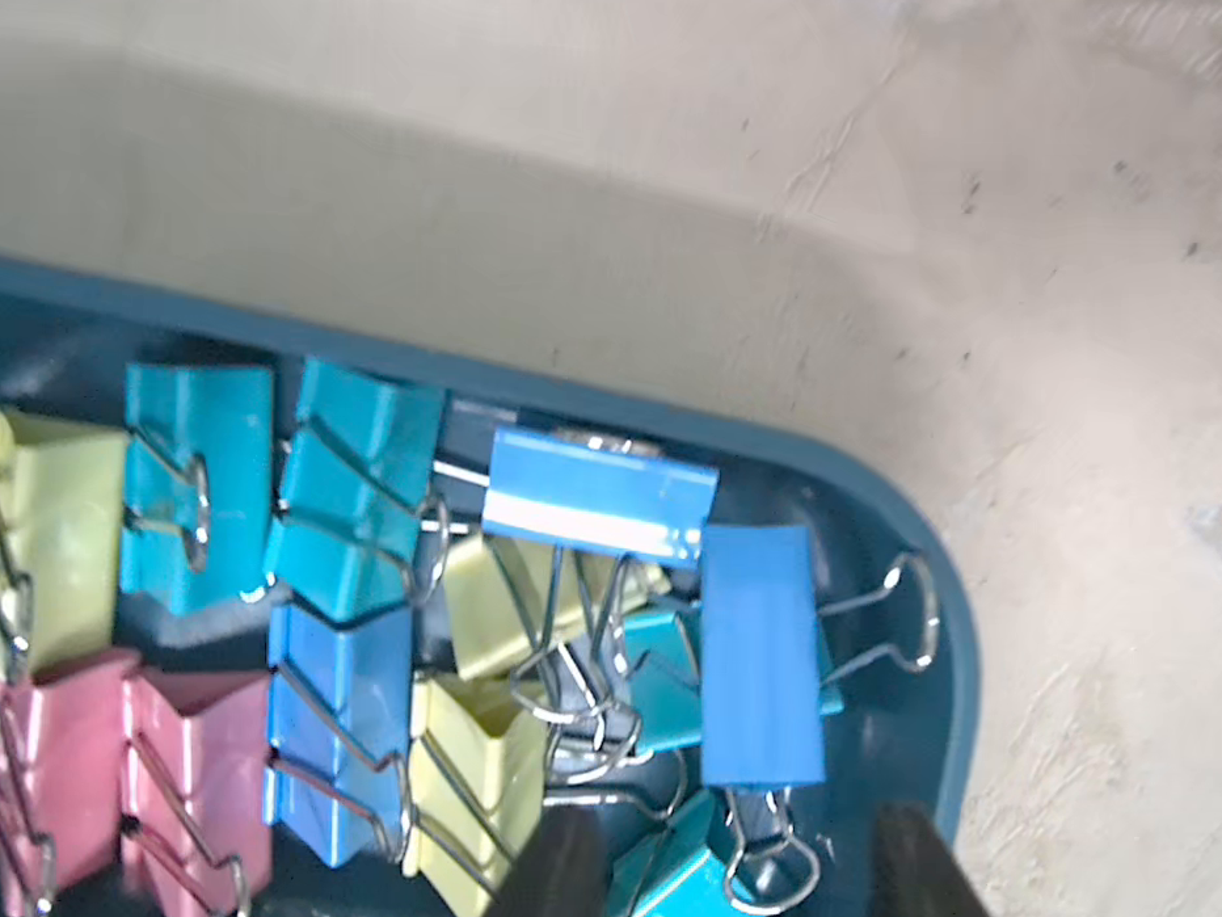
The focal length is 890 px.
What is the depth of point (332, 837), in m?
0.21
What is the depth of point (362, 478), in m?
0.20
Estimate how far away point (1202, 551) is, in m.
0.25
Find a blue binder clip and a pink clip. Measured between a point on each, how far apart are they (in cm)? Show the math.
Blue binder clip: at (196, 482), depth ≈ 20.3 cm
Pink clip: at (196, 766), depth ≈ 20.1 cm
Gap across the image ≈ 6.0 cm
Depth gap = 20.3 − 20.1 = 0.2 cm
Distance = √(gap across the image² + depth gap²) = √(6.0² + 0.2²) = 6.0 cm
